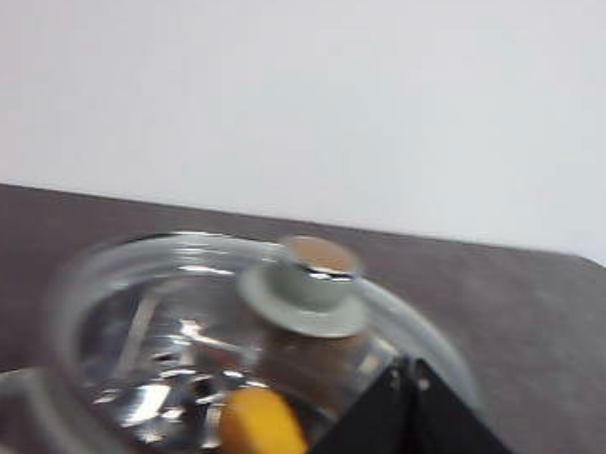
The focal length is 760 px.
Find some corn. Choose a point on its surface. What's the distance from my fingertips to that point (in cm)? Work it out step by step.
Where the fingertips would meet: pixel (407, 384), depth ≈ 13.3 cm
Corn: pixel (259, 433), depth ≈ 42.3 cm
Forward = object depth − fingertip depth = 42.3 − 13.3 = 29.0 cm
Right of the fingertips ≈ -8.3 cm
Down from the fingertips ≈ 8.6 cm
Distance = √(forward² + right² + down²) = √(29.0² + (-8.3)² + 8.6²) = 31.4 cm
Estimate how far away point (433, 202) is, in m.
1.054
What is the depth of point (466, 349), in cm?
79.2
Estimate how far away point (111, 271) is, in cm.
42.3
